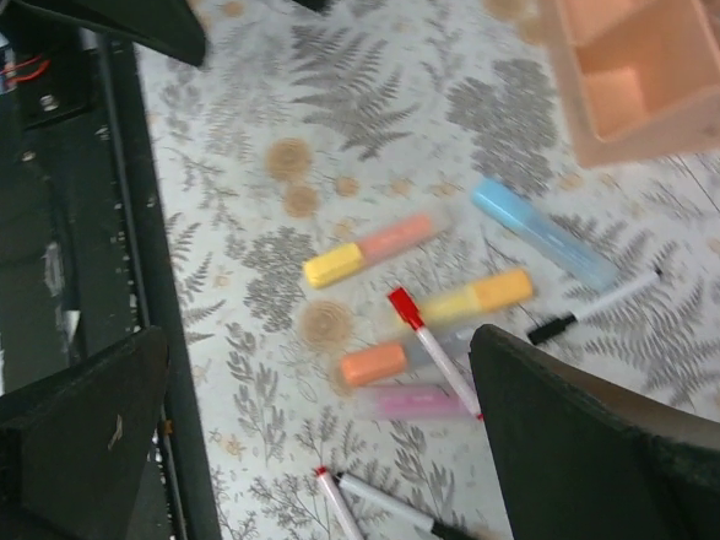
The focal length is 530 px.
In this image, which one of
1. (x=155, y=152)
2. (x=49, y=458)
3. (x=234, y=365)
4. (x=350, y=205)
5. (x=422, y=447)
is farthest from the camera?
(x=155, y=152)

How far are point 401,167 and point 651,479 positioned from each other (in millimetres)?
382

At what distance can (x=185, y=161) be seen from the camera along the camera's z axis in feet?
1.486

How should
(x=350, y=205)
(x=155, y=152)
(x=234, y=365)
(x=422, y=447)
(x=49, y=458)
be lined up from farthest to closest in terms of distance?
(x=155, y=152), (x=350, y=205), (x=234, y=365), (x=422, y=447), (x=49, y=458)

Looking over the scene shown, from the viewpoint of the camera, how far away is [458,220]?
41.9 cm

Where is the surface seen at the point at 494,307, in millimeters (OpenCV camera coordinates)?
(94, 26, 383)

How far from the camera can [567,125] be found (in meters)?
0.435

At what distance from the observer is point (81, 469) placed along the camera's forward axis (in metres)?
0.093

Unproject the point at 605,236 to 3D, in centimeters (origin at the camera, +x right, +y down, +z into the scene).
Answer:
(18.2, -2.5, 40.8)

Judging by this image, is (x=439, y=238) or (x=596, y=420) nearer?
(x=596, y=420)

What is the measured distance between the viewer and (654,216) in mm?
409

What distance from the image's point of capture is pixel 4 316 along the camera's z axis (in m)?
0.420

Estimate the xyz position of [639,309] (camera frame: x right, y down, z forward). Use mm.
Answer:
(198, 28, 390)

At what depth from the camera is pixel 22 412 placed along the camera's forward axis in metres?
0.081

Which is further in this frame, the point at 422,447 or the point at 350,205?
the point at 350,205

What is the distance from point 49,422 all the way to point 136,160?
426mm

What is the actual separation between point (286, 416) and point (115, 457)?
0.286 metres

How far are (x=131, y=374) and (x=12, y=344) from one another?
0.378 meters

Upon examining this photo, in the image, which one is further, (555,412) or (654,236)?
(654,236)

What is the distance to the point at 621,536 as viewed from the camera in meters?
0.077

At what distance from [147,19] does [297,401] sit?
0.907ft

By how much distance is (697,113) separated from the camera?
0.363 meters

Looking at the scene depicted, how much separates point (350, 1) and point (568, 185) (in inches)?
10.15
